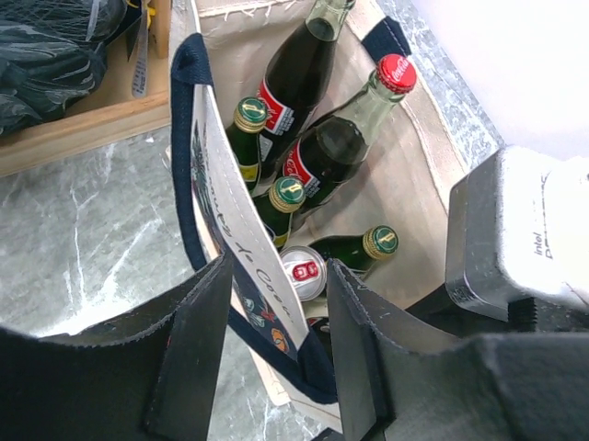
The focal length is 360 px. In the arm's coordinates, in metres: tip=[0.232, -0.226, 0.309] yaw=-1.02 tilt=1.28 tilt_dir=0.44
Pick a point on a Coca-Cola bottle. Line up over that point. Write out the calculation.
Coca-Cola bottle: at (295, 82)
Going straight down, the gripper lands at: (200, 329)
Gap right in the picture ≈ 0.039 m
Gap up in the picture ≈ 0.194 m
Picture right, in the arm's axes = (cos(yaw), sin(yaw)) = (cos(-1.02), sin(-1.02)) = (0.523, -0.852)
Picture up, in the arm's axes = (-sin(yaw), cos(yaw)) = (0.852, 0.523)
Move = gap right · picture right + gap up · picture up = 0.039 · (0.523, -0.852) + 0.194 · (0.852, 0.523) = (0.186, 0.068) m
New position = tip + move = (0.232, -0.226) + (0.186, 0.068) = (0.418, -0.158) m
Length of the move = √(0.186² + 0.068²) = 0.198 m
Lined up to begin with (within 0.02 m)? 0.198 ≥ 0.02, so no
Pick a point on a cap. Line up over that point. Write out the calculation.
Cap: at (396, 71)
Going straight down, the gripper lands at: (200, 329)
Gap right in the picture ≈ 0.076 m
Gap up in the picture ≈ 0.137 m
Picture right, in the arm's axes = (cos(yaw), sin(yaw)) = (cos(-1.02), sin(-1.02)) = (0.523, -0.852)
Picture up, in the arm's axes = (-sin(yaw), cos(yaw)) = (0.852, 0.523)
Move = gap right · picture right + gap up · picture up = 0.076 · (0.523, -0.852) + 0.137 · (0.852, 0.523) = (0.156, 0.007) m
New position = tip + move = (0.232, -0.226) + (0.156, 0.007) = (0.388, -0.219) m
Length of the move = √(0.156² + 0.007²) = 0.156 m
Lined up to begin with (within 0.02 m)? 0.156 ≥ 0.02, so no
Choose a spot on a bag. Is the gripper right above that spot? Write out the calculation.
Bag: at (399, 190)
Going straight down, the gripper lands at: (200, 329)
Gap right in the picture ≈ 0.144 m
Gap up in the picture ≈ 0.111 m
Picture right, in the arm's axes = (cos(yaw), sin(yaw)) = (cos(-1.02), sin(-1.02)) = (0.523, -0.852)
Picture up, in the arm's axes = (-sin(yaw), cos(yaw)) = (0.852, 0.523)
Move = gap right · picture right + gap up · picture up = 0.144 · (0.523, -0.852) + 0.111 · (0.852, 0.523) = (0.170, -0.065) m
New position = tip + move = (0.232, -0.226) + (0.170, -0.065) = (0.402, -0.291) m
Length of the move = √(0.170² + (-0.065)²) = 0.182 m
Lined up (within 0.02 m)? 0.182 ≥ 0.02, so no
